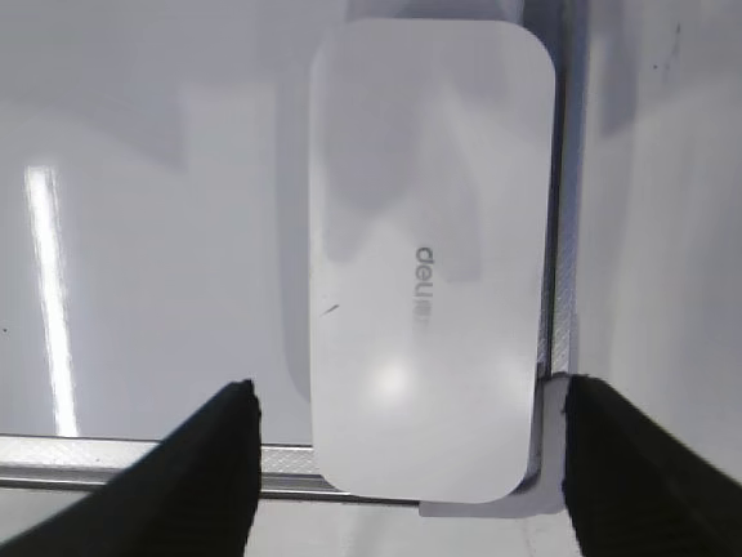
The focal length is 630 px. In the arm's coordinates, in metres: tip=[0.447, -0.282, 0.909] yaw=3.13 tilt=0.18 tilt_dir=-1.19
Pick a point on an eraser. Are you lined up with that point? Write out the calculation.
Eraser: at (425, 258)
Going straight down, the gripper lands at: (418, 336)
Gap right in the picture ≈ 0.002 m
Gap up in the picture ≈ 0.020 m
Picture right, in the arm's axes = (cos(yaw), sin(yaw)) = (cos(3.13), sin(3.13)) = (-1.000, 0.012)
Picture up, in the arm's axes = (-sin(yaw), cos(yaw)) = (-0.012, -1.000)
Move = gap right · picture right + gap up · picture up = 0.002 · (-1.000, 0.012) + 0.020 · (-0.012, -1.000) = (-0.002, -0.020) m
Goal = tip + move = (0.447, -0.282) + (-0.002, -0.020) = (0.445, -0.302) m
Length of the move = √((-0.002)² + (-0.020)²) = 0.02010 m
Lined up (within 0.02 m)? 0.02010 ≥ 0.02, so no
